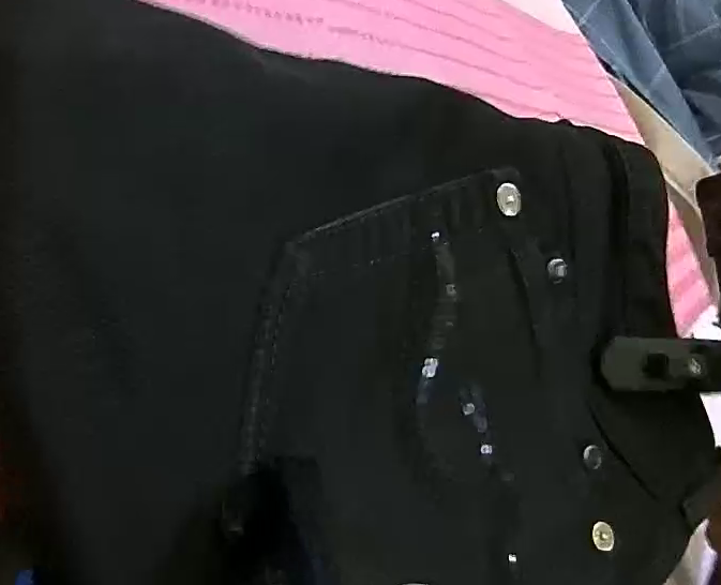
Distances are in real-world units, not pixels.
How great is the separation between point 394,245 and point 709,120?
824 mm

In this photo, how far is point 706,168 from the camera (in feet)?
2.458

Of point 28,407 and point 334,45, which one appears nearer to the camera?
point 28,407

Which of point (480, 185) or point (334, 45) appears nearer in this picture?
point (480, 185)

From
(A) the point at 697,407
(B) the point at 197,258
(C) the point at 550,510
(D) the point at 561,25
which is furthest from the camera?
(D) the point at 561,25

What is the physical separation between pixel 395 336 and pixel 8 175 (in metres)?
0.093

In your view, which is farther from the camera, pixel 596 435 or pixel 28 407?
pixel 596 435

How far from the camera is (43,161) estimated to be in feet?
0.305

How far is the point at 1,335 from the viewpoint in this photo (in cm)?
8.8

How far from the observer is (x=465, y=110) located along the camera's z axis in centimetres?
18.6

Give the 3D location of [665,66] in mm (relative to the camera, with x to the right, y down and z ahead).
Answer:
(459, -311, 842)

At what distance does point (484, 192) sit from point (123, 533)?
13.5 centimetres

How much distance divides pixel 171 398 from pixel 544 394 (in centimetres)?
12.5

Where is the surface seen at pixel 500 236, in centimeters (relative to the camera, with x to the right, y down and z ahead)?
(4.1, -1.6, 18.9)

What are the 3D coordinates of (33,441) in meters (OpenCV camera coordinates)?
(-0.048, 0.023, 0.088)

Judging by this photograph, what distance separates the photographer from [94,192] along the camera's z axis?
99 millimetres

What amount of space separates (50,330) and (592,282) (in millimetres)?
183

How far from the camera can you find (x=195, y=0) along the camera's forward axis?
206 millimetres

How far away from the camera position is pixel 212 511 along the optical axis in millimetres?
106

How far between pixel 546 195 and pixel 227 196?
120mm

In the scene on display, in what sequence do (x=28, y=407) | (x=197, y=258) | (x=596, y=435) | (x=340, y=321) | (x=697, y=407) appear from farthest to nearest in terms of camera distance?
(x=697, y=407) → (x=596, y=435) → (x=340, y=321) → (x=197, y=258) → (x=28, y=407)

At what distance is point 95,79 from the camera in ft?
0.333

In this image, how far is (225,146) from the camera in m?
0.122
